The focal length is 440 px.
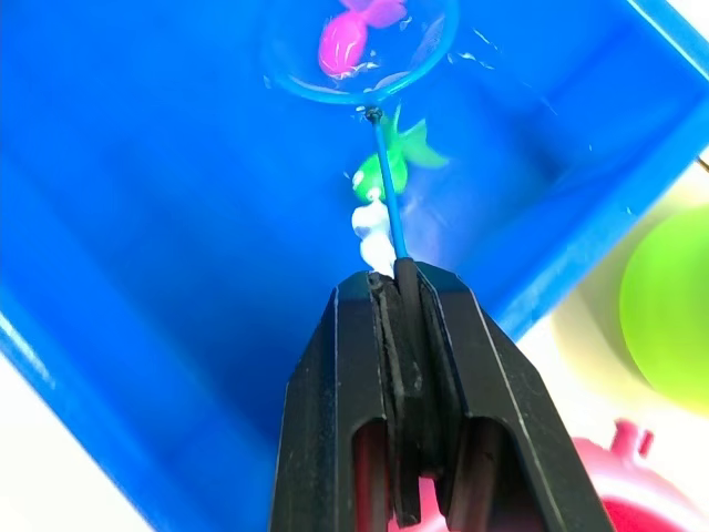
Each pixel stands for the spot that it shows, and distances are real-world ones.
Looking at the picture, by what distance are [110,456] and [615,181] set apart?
154 millimetres

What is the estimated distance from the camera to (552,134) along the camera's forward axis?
0.18 meters

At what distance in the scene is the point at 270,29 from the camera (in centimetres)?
18.3

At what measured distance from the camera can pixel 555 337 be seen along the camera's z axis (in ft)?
0.62

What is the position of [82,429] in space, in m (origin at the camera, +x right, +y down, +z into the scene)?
(-0.062, 0.038, 0.098)

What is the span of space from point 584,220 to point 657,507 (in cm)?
7.5

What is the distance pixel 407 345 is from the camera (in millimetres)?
70

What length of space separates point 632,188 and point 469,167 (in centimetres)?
7.4

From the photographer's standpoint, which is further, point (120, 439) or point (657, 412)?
point (657, 412)

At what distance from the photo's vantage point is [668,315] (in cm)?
16.7

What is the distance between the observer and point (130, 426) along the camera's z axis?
0.10 metres

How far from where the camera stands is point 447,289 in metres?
0.07

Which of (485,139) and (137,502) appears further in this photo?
(485,139)

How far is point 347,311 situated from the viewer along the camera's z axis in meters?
0.07

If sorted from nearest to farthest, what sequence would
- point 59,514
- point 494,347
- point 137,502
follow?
point 494,347
point 137,502
point 59,514

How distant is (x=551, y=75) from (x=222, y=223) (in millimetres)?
148

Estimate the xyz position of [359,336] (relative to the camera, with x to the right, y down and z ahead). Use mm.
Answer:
(1, 11, 66)

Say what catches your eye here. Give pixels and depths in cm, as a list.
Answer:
- pink fish (347, 41): 17.6 cm
- green fish (399, 157): 18.2 cm
